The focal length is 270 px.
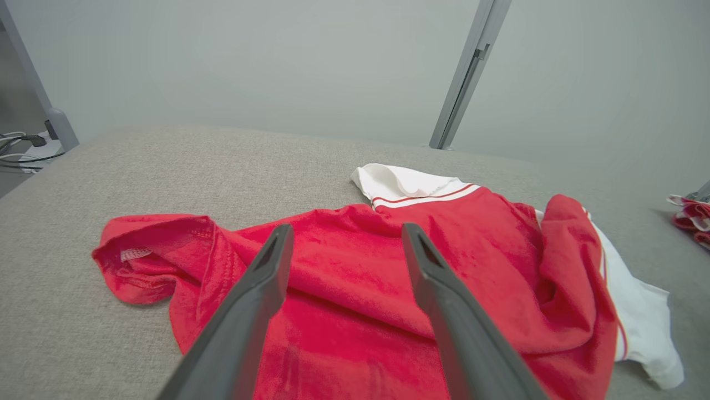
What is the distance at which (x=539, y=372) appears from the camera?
165 mm

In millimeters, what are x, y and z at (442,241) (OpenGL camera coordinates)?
(78, -41, -241)

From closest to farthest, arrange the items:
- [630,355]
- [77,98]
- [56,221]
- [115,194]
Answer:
[630,355], [56,221], [115,194], [77,98]

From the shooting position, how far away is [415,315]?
0.568ft

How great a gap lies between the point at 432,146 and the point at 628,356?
63.0 cm

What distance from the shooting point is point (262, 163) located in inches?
12.95

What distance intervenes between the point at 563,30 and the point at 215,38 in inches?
30.26

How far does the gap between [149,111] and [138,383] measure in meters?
0.690

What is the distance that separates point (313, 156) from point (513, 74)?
588 millimetres

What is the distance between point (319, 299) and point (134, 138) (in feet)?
1.161

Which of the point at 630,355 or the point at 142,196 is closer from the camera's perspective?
the point at 630,355

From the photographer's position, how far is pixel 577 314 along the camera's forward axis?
0.177 m

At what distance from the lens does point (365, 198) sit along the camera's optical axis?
0.966ft

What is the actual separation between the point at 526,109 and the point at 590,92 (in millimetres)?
168

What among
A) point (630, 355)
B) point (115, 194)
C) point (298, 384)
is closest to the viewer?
point (298, 384)

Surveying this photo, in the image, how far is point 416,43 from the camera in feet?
1.943

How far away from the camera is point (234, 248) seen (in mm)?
183

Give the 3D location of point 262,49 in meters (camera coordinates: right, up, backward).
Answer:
(-0.197, 0.312, -0.577)

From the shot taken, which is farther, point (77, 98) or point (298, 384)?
point (77, 98)

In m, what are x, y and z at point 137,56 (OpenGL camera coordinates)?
(-0.463, 0.299, -0.563)

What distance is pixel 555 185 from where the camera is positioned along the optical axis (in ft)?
1.312

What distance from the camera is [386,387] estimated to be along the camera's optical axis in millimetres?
151
